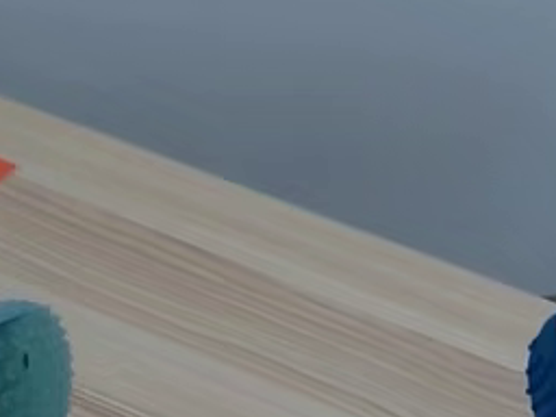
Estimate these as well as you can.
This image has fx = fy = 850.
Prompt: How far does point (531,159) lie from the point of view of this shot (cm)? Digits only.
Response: 132.5

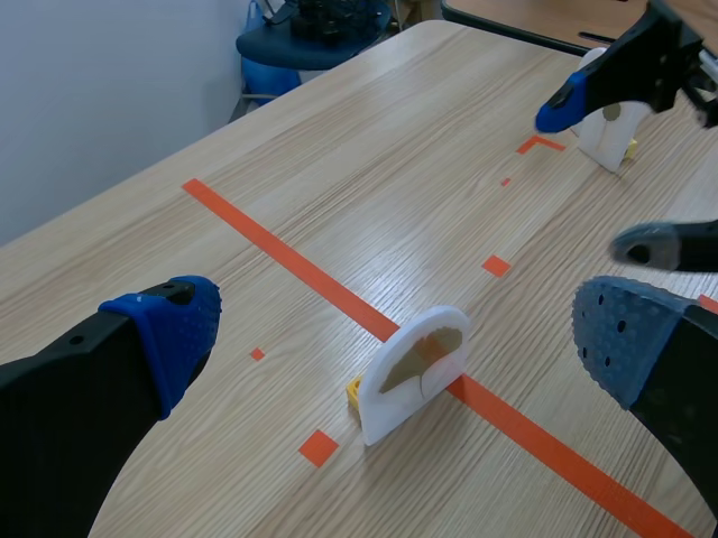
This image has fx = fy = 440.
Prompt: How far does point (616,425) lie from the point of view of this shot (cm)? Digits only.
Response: 29.5

